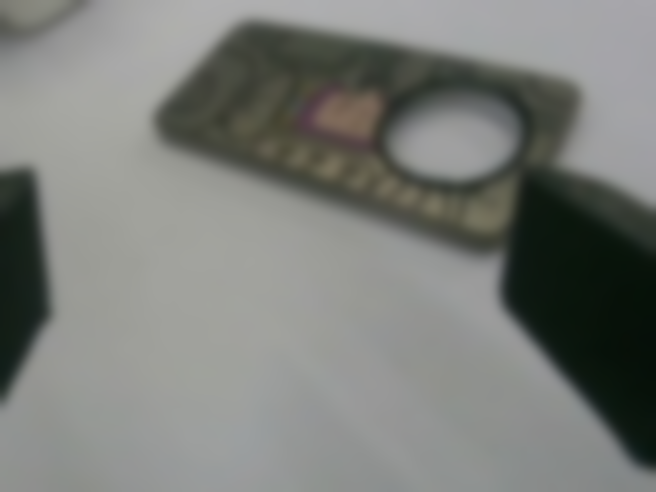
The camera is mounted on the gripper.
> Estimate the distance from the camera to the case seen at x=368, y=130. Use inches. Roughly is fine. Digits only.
10
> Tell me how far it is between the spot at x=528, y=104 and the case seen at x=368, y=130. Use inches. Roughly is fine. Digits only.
2
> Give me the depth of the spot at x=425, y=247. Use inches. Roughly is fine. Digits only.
9
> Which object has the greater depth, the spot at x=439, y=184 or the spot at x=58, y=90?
spot at x=58, y=90
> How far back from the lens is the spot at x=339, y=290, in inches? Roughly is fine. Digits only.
9
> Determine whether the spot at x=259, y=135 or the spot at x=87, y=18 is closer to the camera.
spot at x=259, y=135
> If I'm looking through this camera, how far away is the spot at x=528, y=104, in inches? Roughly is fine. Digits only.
9
